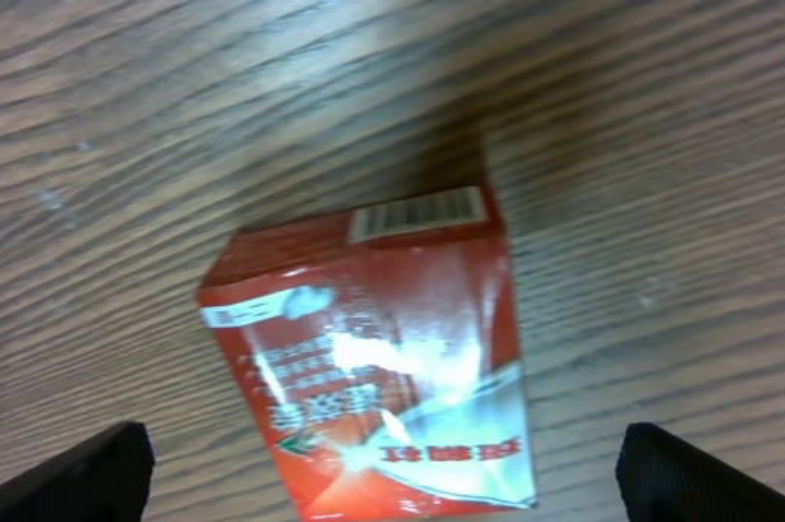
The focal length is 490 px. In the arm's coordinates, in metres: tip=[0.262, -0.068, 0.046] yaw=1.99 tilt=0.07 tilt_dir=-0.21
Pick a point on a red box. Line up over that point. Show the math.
Red box: pixel (369, 364)
Going straight down, the gripper lands at: (382, 365)
Gap right in the picture ~ -0.003 m
Gap up in the picture ~ 0.000 m
Picture right, in the arm's axes = (cos(yaw), sin(yaw)) = (cos(1.99), sin(1.99)) = (-0.407, 0.913)
Picture up, in the arm's axes = (-sin(yaw), cos(yaw)) = (-0.913, -0.407)
Move = gap right * picture right + gap up * picture up = -0.003 * (-0.407, 0.913) + 0.000 * (-0.913, -0.407) = (0.001, -0.003) m
Goal = tip + move = (0.262, -0.068) + (0.001, -0.003) = (0.263, -0.071) m
Length of the move = sqrt(0.001**2 + (-0.003)**2) = 0.003 m
Already lined up (within 0.02 m)? 0.003 < 0.02, so yes
